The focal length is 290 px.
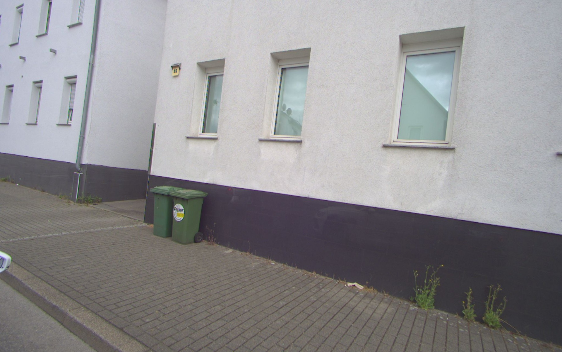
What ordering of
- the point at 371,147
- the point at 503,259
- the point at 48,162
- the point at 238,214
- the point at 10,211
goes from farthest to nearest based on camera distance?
the point at 48,162
the point at 10,211
the point at 238,214
the point at 371,147
the point at 503,259

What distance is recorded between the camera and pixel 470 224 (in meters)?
3.47

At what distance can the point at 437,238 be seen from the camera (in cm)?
364

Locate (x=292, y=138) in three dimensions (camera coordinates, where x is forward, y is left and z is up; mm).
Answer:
(5056, -174, 763)

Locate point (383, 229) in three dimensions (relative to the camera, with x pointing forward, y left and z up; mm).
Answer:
(3938, -1373, -599)

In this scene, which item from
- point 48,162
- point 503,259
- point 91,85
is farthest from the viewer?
point 48,162

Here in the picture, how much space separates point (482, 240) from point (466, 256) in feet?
0.82

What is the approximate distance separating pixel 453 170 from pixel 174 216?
4.48 metres

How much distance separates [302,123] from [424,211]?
2.36m

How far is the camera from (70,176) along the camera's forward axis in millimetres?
8390

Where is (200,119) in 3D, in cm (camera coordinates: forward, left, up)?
(617, 176, 133)

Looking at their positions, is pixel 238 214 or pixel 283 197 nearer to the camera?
pixel 283 197

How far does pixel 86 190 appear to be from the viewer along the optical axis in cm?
807

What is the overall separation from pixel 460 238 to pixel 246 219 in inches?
127

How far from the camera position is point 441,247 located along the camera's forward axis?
11.8 feet

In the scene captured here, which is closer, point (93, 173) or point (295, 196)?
point (295, 196)

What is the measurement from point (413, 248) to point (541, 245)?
1.28m

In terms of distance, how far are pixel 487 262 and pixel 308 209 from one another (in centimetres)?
234

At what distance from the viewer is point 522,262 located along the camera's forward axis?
3201mm

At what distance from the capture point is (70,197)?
8286mm

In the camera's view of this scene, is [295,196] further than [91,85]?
No

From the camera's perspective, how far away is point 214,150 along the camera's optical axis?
558cm

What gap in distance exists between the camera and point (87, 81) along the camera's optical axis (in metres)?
8.18
